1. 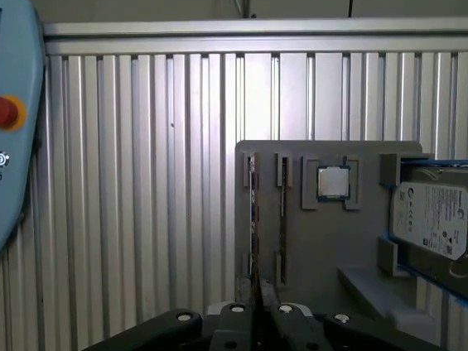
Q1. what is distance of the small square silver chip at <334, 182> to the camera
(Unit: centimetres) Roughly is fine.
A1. 35 cm

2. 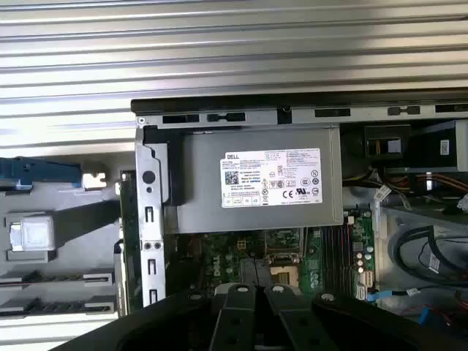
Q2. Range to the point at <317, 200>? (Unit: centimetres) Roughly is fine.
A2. 22 cm

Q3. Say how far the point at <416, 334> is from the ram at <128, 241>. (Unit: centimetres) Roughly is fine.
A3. 28 cm

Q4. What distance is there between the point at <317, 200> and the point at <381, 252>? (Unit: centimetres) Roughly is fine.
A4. 22 cm

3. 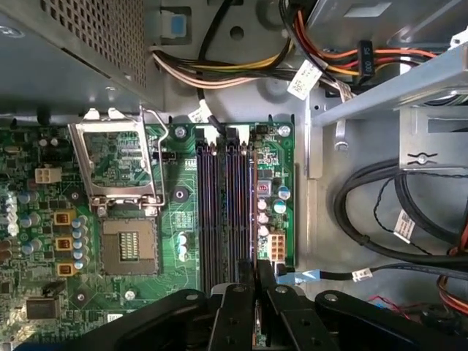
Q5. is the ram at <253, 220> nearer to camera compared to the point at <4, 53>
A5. nope

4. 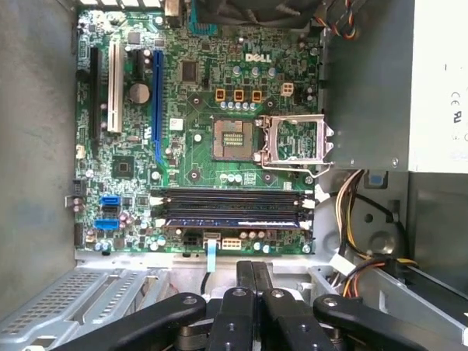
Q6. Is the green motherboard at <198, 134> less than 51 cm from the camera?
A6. yep

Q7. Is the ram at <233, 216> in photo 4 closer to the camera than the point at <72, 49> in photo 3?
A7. nope

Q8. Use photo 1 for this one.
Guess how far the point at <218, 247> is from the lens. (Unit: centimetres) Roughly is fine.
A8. 37 cm

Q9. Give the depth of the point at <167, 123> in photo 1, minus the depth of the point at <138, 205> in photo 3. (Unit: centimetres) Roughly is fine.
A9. 17 cm

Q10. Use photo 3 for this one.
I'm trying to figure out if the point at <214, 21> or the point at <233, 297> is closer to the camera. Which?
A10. the point at <233, 297>

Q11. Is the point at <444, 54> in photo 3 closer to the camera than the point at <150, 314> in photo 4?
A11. yep

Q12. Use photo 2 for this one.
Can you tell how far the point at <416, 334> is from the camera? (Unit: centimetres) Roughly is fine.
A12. 8 cm

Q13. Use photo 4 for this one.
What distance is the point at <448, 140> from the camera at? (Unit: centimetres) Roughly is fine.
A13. 18 cm

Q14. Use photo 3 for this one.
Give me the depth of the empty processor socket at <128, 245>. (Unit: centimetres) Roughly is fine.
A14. 20 cm

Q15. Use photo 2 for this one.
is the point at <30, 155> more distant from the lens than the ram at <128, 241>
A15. yep

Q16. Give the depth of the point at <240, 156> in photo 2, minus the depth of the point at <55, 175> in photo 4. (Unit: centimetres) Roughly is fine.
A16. -5 cm

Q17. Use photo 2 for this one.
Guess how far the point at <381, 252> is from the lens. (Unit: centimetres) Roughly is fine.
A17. 38 cm

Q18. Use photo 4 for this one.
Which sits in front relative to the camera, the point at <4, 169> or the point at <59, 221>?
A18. the point at <4, 169>

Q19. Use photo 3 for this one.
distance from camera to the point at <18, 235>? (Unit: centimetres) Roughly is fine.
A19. 21 cm

